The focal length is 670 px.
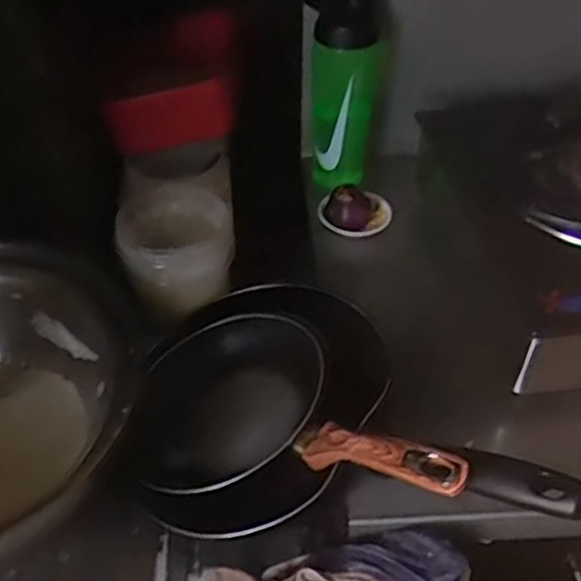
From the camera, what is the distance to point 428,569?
51.5cm

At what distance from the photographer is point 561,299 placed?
566mm

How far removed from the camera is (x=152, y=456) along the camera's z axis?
23.83 inches

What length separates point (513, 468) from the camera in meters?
0.429

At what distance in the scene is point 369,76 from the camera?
2.562ft

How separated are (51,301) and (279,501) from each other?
0.946ft

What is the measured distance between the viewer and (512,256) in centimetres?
67.2

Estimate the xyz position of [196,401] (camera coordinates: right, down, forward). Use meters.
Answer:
(-0.095, 0.111, 0.673)

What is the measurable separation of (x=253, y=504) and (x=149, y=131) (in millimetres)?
432

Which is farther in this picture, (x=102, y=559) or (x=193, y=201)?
(x=193, y=201)

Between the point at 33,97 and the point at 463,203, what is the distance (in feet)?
1.469

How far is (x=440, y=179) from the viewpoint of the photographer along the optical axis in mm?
738

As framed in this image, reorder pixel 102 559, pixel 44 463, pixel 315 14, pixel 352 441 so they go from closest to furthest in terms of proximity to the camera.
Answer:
pixel 352 441
pixel 102 559
pixel 44 463
pixel 315 14

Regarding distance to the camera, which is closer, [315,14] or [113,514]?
[113,514]

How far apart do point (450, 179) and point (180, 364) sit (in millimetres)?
351

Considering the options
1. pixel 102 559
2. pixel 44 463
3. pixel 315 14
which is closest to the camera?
pixel 102 559

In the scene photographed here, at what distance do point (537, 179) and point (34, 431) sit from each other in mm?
566

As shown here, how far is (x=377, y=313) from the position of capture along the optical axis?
2.551 feet

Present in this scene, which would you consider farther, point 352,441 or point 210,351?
point 210,351

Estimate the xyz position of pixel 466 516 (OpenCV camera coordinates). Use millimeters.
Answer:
(144, 185, 547)

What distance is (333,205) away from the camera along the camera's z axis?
780mm

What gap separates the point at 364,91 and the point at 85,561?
1.884 feet

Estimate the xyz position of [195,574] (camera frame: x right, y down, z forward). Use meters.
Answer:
(-0.080, 0.239, 0.560)
